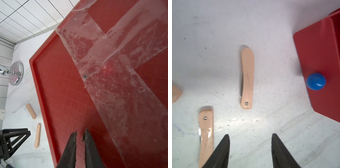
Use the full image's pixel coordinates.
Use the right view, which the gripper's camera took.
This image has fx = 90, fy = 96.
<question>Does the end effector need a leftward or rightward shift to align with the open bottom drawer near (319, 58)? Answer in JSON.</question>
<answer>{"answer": "right"}</answer>
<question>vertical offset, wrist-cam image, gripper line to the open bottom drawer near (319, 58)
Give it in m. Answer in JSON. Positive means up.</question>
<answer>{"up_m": 0.052}</answer>
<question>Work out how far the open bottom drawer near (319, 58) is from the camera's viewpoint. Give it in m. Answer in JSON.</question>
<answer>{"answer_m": 0.165}</answer>
